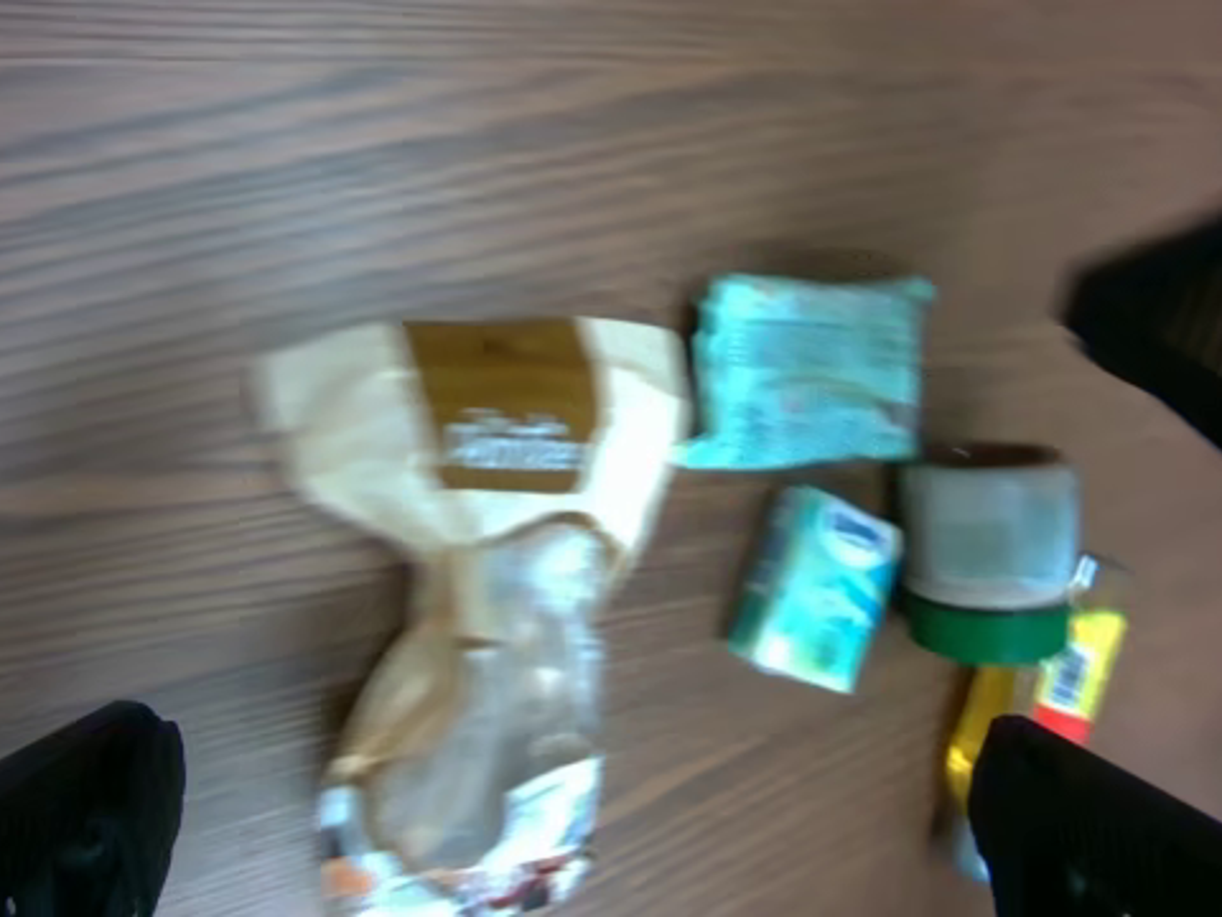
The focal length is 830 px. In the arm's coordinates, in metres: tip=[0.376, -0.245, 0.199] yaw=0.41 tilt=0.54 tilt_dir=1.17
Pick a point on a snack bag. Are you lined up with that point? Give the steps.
Snack bag: pixel (482, 434)
Spot straight below the gripper: (323, 507)
Gap right in the image ≈ 0.041 m
Gap up in the image ≈ 0.027 m
Image right, in the arm's axes = (cos(yaw), sin(yaw)) = (cos(0.41), sin(0.41)) = (0.917, 0.399)
Image up, in the arm's axes = (-sin(yaw), cos(yaw)) = (-0.399, 0.917)
Move = gap right × image right + gap up × image up = 0.041 × (0.917, 0.399) + 0.027 × (-0.399, 0.917) = (0.027, 0.041) m
New position = tip + move = (0.376, -0.245) + (0.027, 0.041) = (0.403, -0.204) m
Length of the move = √(0.027² + 0.041²) = 0.049 m
Lined up (within 0.02 m)? 0.049 ≥ 0.02, so no
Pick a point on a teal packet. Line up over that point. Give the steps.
Teal packet: pixel (805, 345)
Spot straight below the gripper: (323, 507)
Gap right in the image ≈ 0.180 m
Gap up in the image ≈ 0.059 m
Image right, in the arm's axes = (cos(yaw), sin(yaw)) = (cos(0.41), sin(0.41)) = (0.917, 0.399)
Image up, in the arm's axes = (-sin(yaw), cos(yaw)) = (-0.399, 0.917)
Move = gap right × image right + gap up × image up = 0.180 × (0.917, 0.399) + 0.059 × (-0.399, 0.917) = (0.142, 0.126) m
New position = tip + move = (0.376, -0.245) + (0.142, 0.126) = (0.518, -0.119) m
Length of the move = √(0.142² + 0.126²) = 0.190 m
Lined up before moving (within 0.02 m)? 0.190 ≥ 0.02, so no
